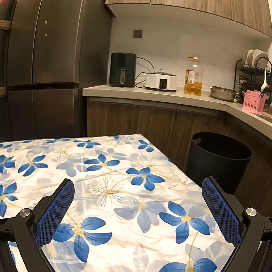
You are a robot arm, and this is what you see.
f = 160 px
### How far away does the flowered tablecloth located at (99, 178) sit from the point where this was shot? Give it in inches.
15 in

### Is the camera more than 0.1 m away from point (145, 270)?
Yep

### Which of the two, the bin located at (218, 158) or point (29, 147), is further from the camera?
Point (29, 147)

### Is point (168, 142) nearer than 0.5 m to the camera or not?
Nope

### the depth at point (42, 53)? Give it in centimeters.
82 cm

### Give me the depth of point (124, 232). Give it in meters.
0.24 m

